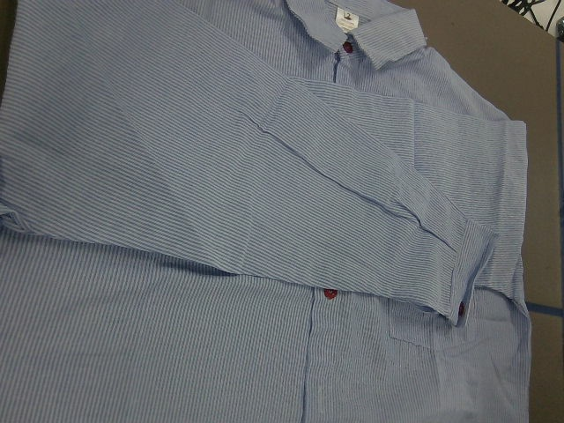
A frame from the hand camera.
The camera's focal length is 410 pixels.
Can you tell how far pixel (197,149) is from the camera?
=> roughly 321 millimetres
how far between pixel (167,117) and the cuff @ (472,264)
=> roughly 340 millimetres
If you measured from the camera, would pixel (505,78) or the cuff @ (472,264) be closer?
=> the cuff @ (472,264)
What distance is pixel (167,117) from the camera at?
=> roughly 315 millimetres
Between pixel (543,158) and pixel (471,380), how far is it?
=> roughly 316 millimetres
